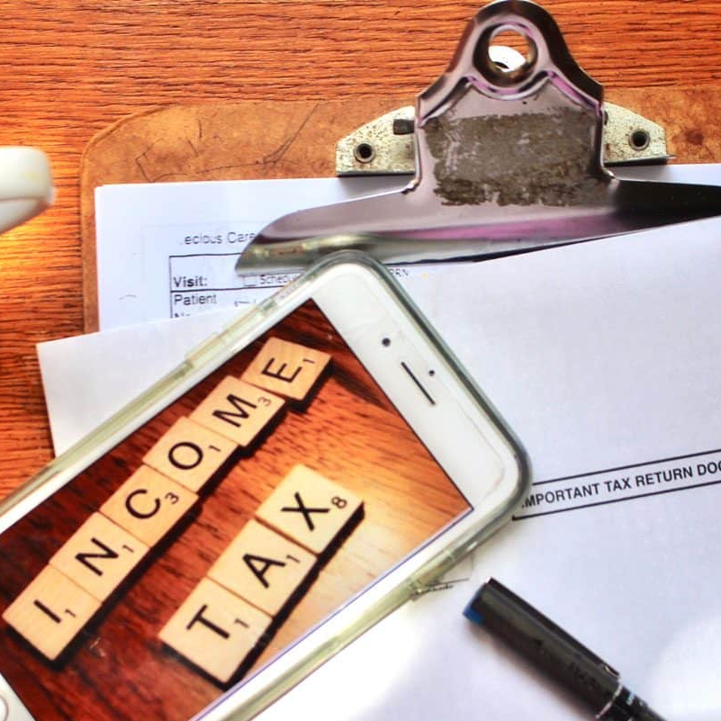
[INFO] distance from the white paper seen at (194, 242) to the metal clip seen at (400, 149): 6 centimetres
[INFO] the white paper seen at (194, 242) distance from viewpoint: 36 centimetres
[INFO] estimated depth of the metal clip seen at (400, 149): 36 centimetres
